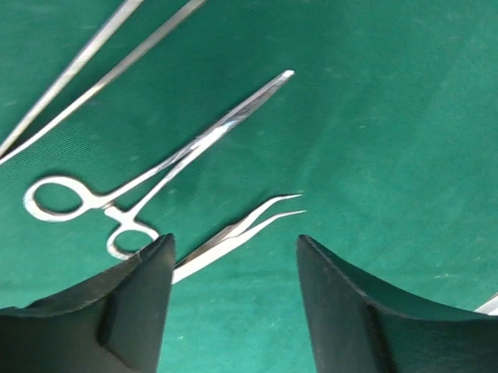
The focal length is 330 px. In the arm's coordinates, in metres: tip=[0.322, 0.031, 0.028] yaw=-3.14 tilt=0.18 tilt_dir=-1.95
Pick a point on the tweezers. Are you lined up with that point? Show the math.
Tweezers: pixel (0, 157)
Where the gripper would land: (233, 214)
Offset right in the image ≈ -0.092 m
Offset up in the image ≈ 0.042 m
Image right, in the arm's axes = (cos(yaw), sin(yaw)) = (cos(-3.14), sin(-3.14)) = (-1.000, -0.002)
Image up, in the arm's axes = (-sin(yaw), cos(yaw)) = (0.002, -1.000)
Move = offset right × image right + offset up × image up = -0.092 × (-1.000, -0.002) + 0.042 × (0.002, -1.000) = (0.092, -0.042) m
Goal = tip + move = (0.322, 0.031) + (0.092, -0.042) = (0.414, -0.011) m
Length of the move = √(0.092² + (-0.042)²) = 0.101 m
Lined up (within 0.02 m)? 0.101 ≥ 0.02, so no
